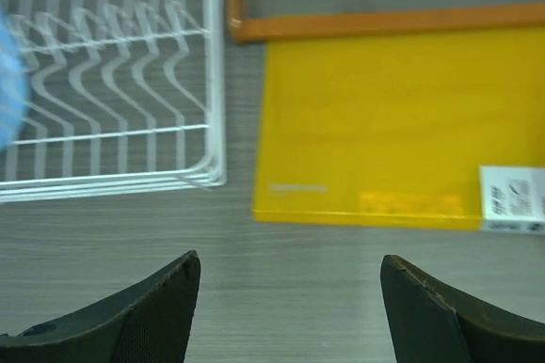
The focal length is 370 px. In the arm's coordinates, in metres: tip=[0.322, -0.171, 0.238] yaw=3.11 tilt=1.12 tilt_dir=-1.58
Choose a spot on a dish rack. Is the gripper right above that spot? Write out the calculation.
Dish rack: pixel (124, 68)
Going straight down, the gripper lands at: (307, 289)
Gap right in the picture ≈ -0.205 m
Gap up in the picture ≈ 0.247 m
Picture right, in the arm's axes = (cos(yaw), sin(yaw)) = (cos(3.11), sin(3.11)) = (-1.000, 0.032)
Picture up, in the arm's axes = (-sin(yaw), cos(yaw)) = (-0.032, -1.000)
Move = gap right · picture right + gap up · picture up = -0.205 · (-1.000, 0.032) + 0.247 · (-0.032, -1.000) = (0.197, -0.254) m
New position = tip + move = (0.322, -0.171) + (0.197, -0.254) = (0.519, -0.425) m
Length of the move = √(0.197² + (-0.254)²) = 0.321 m
Lined up (within 0.02 m)? 0.321 ≥ 0.02, so no
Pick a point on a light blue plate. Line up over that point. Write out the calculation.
Light blue plate: pixel (15, 112)
Going straight down, the gripper lands at: (307, 289)
Gap right in the picture ≈ -0.310 m
Gap up in the picture ≈ 0.185 m
Picture right, in the arm's axes = (cos(yaw), sin(yaw)) = (cos(3.11), sin(3.11)) = (-1.000, 0.032)
Picture up, in the arm's axes = (-sin(yaw), cos(yaw)) = (-0.032, -1.000)
Move = gap right · picture right + gap up · picture up = -0.310 · (-1.000, 0.032) + 0.185 · (-0.032, -1.000) = (0.304, -0.195) m
New position = tip + move = (0.322, -0.171) + (0.304, -0.195) = (0.626, -0.366) m
Length of the move = √(0.304² + (-0.195)²) = 0.361 m
Lined up to begin with (within 0.02 m)? 0.361 ≥ 0.02, so no
